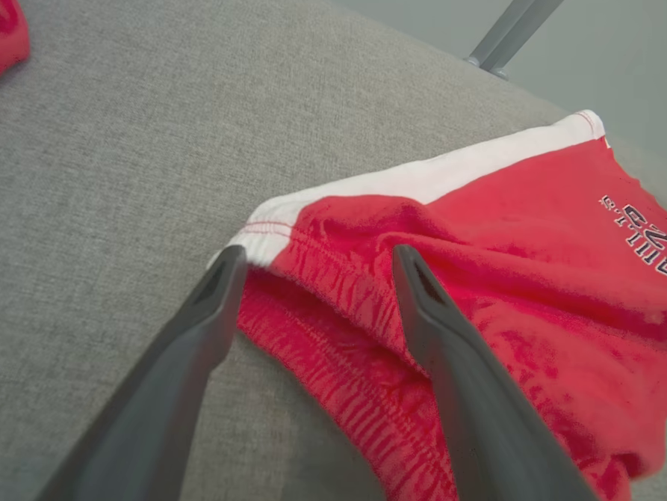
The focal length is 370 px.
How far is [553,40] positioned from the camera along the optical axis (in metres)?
0.590

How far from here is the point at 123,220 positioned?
124mm

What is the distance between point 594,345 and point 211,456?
0.160 m

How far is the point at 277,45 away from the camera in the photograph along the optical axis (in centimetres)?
20.5

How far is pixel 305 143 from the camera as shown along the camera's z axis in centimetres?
17.4

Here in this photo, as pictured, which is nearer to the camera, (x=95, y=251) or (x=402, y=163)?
(x=95, y=251)

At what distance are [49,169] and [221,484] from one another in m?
0.121

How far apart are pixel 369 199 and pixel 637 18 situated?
70.0cm

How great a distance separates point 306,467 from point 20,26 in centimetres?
20.5

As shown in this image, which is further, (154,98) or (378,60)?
(378,60)

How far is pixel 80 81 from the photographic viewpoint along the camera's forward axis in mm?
142

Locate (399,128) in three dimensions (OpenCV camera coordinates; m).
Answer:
(0.038, -0.071, 0.208)

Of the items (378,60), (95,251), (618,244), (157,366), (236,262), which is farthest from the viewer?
(378,60)

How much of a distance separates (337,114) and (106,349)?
0.503 ft

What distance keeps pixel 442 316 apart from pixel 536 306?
0.104 m

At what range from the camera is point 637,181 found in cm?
28.9

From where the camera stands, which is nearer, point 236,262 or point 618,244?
point 236,262

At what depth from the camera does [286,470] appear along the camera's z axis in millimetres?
113

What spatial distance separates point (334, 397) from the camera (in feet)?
0.395

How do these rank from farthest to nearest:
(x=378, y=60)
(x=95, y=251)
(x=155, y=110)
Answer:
(x=378, y=60)
(x=155, y=110)
(x=95, y=251)

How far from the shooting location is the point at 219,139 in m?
0.156

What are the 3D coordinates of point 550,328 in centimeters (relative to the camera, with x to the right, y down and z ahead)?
(8.7, 3.1, 15.2)

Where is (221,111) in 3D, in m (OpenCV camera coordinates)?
(-0.052, -0.065, 0.163)
